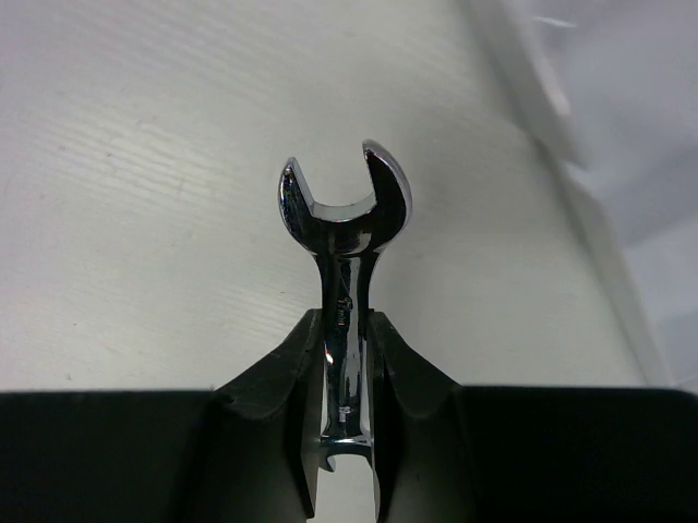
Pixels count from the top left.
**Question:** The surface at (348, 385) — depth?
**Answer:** 12.8 centimeters.

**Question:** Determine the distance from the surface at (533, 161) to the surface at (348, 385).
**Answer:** 10.8 centimeters.

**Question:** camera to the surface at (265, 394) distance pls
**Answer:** 7.7 centimeters.

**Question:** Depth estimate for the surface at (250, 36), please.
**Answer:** 13.9 centimeters.

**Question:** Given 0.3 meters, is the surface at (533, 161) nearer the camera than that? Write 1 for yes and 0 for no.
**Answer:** 1

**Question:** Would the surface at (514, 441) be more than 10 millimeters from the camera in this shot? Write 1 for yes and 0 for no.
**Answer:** 1

